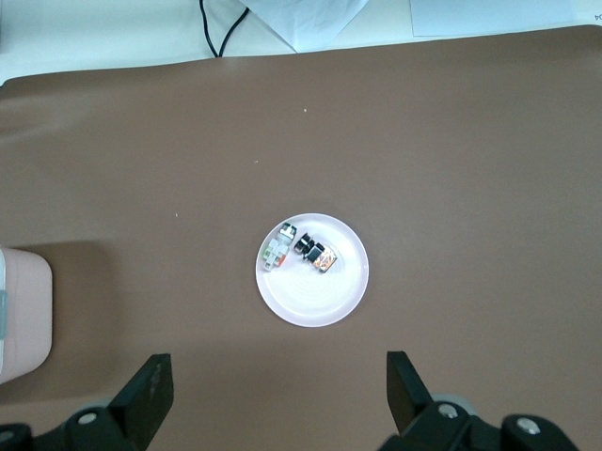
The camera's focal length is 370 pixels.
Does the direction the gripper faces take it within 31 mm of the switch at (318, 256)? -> No.
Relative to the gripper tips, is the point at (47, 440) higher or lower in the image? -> The point at (47, 440) is lower in the image.
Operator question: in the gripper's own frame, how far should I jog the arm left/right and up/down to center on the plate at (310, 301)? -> You'd move 2.7 cm to the right and 11.3 cm down.
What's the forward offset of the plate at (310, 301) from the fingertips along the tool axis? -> It's 42.7 cm.
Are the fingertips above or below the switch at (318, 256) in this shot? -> The fingertips appear below the switch at (318, 256) in the shot.
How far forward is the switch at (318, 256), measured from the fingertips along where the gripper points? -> 42.9 cm forward.
